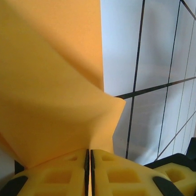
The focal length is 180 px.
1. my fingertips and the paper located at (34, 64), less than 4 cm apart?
No.
